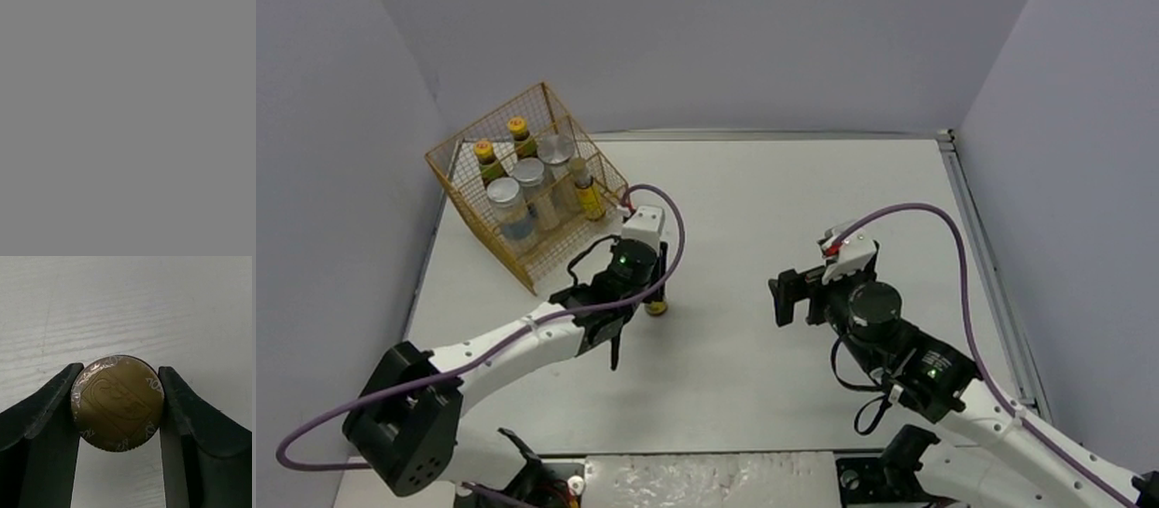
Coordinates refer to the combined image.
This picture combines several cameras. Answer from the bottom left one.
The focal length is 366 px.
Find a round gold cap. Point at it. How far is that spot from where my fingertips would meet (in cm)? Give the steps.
Where the fingertips would meet: pixel (121, 373), depth: about 14.9 cm
Round gold cap: pixel (118, 403), depth: about 11.0 cm
Ahead = object depth - fingertip depth = 11.0 - 14.9 = -3.9 cm
Right of the fingertips: about 0.0 cm
Down from the fingertips: about 0.4 cm
Straight-line distance = sqrt(ahead^2 + right^2 + down^2) = sqrt((-3.9)^2 + 0.0^2 + 0.4^2) = 3.9 cm
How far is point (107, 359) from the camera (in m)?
0.115
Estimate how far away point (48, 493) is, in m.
0.089
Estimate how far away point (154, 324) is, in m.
0.259
